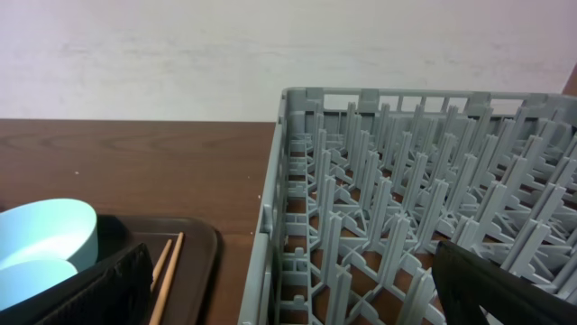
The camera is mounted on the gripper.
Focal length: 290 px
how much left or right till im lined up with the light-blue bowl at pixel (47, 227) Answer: left: 25.5 cm
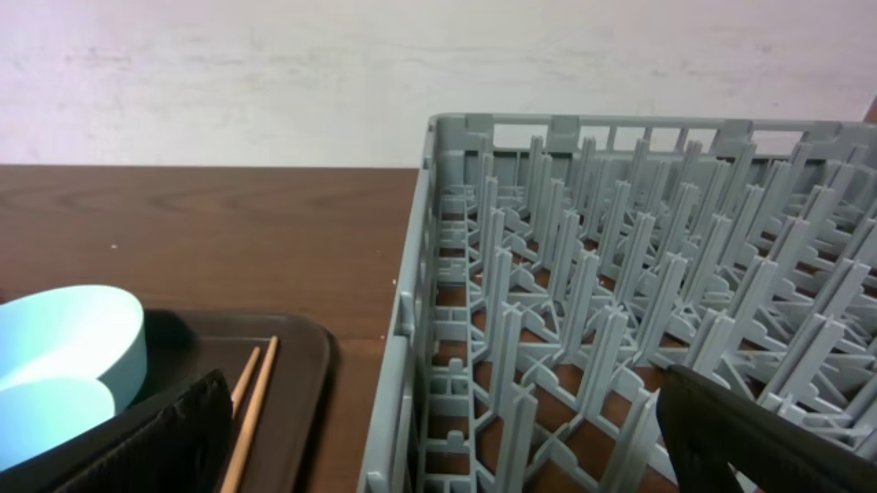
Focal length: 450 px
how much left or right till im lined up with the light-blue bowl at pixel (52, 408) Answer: left: 16.8 cm
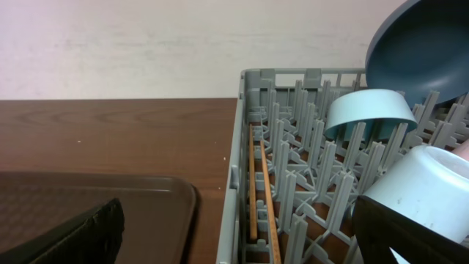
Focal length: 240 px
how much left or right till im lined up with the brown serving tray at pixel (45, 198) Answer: left: 26.3 cm
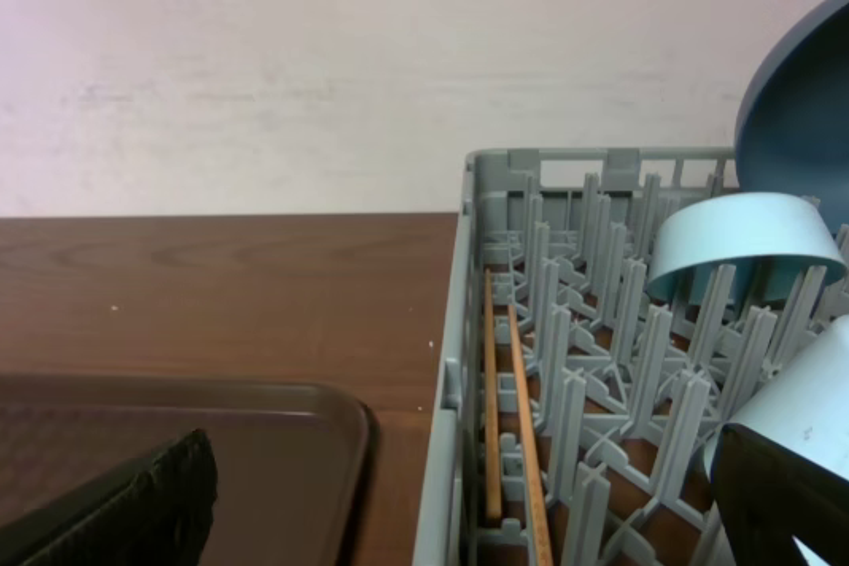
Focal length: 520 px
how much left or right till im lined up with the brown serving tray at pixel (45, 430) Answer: left: 26.2 cm
